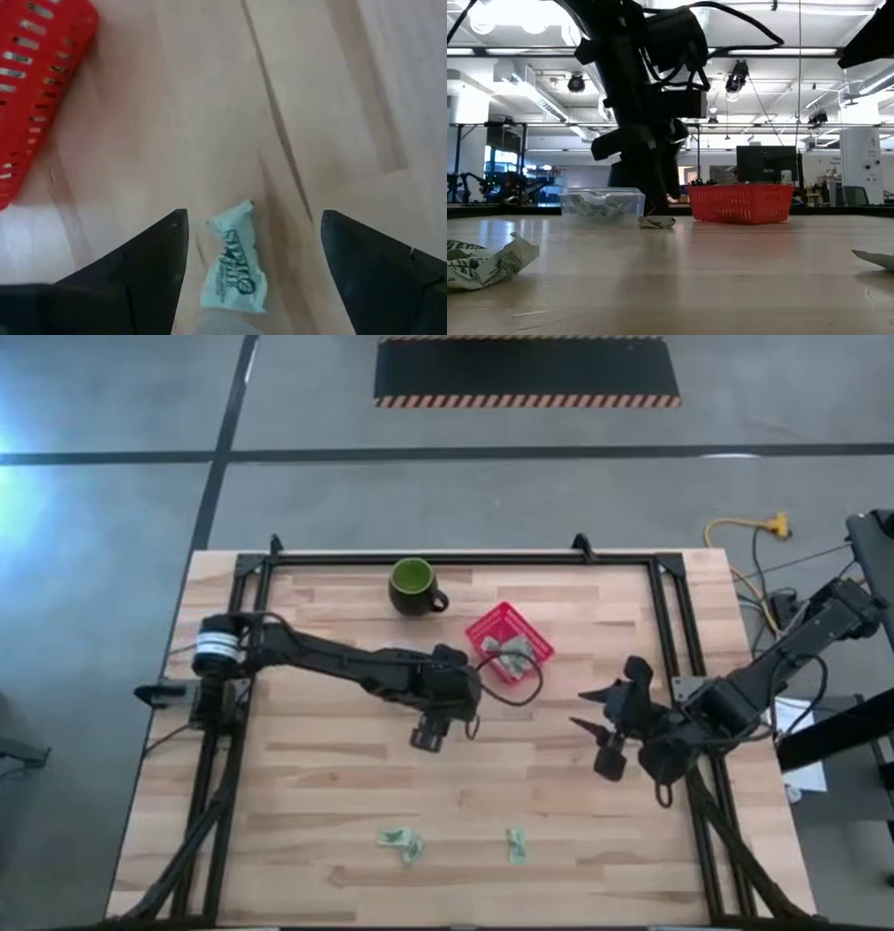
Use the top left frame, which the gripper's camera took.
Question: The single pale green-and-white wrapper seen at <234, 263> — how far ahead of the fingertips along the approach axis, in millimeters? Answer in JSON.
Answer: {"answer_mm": 15}

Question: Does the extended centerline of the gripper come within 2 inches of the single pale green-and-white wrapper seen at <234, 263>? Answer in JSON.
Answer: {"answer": true}

